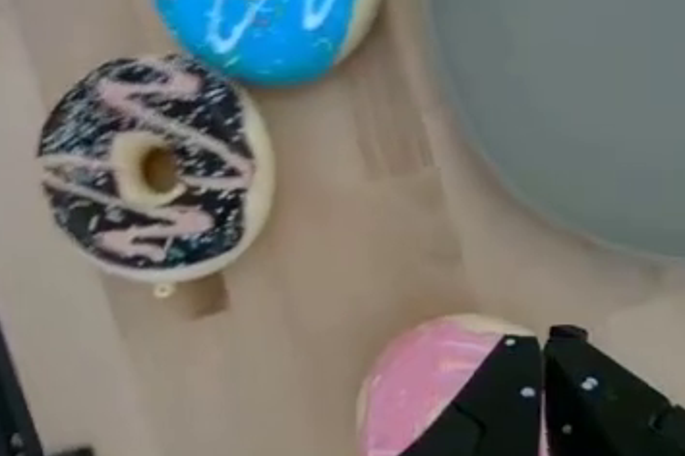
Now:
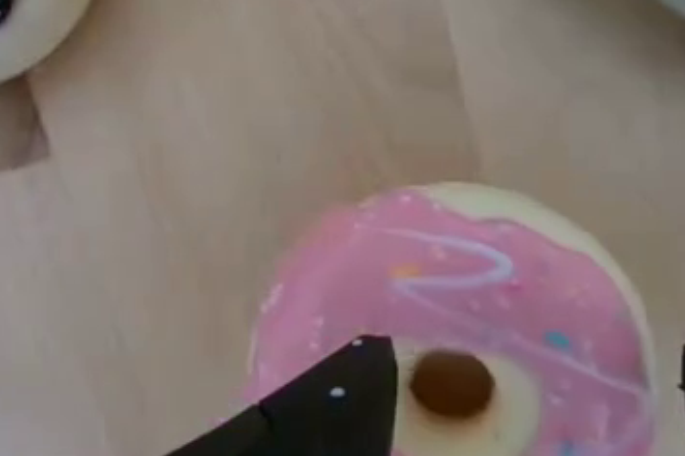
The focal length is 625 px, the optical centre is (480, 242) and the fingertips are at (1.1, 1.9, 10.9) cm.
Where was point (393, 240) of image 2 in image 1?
[439, 346]
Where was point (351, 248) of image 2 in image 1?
[417, 351]
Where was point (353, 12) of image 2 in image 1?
[404, 225]
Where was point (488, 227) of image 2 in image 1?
[486, 337]
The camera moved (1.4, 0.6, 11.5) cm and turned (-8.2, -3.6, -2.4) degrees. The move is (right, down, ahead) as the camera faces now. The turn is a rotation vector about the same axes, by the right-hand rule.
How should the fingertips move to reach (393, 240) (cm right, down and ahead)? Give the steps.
Match in image 1: (439, 346)
Lens distortion: small
Without the rotation = (439, 346) rotated by (8.2, 3.6, 2.4) degrees = (476, 255)
Parallax in x = 476 - 393 = 83 px
Pixels from centre = 476 - 480 = -4 px
Depth = (focal length × move right - pixels from centre × move ahead) / parallax = (625 × 1.4 - (-4) × 11.5) / 83 = (875 - (-46)) / 83 = 921 / 83 = 11.1 cm
Right of the camera = (x - centre x) × depth / focal length = (393 - 480) × 11.1 / 625 = -1.5 cm
Down from the camera = (y - centre y) × depth / focal length = (240 - 242) × 11.1 / 625 = 0.0 cm
Offset = (right, down, depth) - fingertips = (-1.5, 0.0, 11.1) - (1.1, 1.9, 10.9) = (-2.6, -1.9, 0.2) cm
If I closed now, would that point be between the fingertips? maybe
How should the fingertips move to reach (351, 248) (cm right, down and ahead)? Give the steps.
Match in image 1: (417, 351)
Lens distortion: small
Without the rotation = (417, 351) rotated by (8.2, 3.6, 2.4) degrees = (455, 258)
Parallax in x = 455 - 351 = 104 px
Pixels from centre = 455 - 480 = -25 px
Depth = (focal length × move right - pixels from centre × move ahead) / parallax = (625 × 1.4 - (-25) × 11.5) / 104 = (875 - (-287.5)) / 104 = 1162.5 / 104 = 11.2 cm
Right of the camera = (x - centre x) × depth / focal length = (351 - 480) × 11.2 / 625 = -2.3 cm
Down from the camera = (y - centre y) × depth / focal length = (248 - 242) × 11.2 / 625 = 0.1 cm
Offset = (right, down, depth) - fingertips = (-2.3, 0.1, 11.2) - (1.1, 1.9, 10.9) = (-3.4, -1.8, 0.3) cm
If I closed now, would that point be between the fingertips? maybe
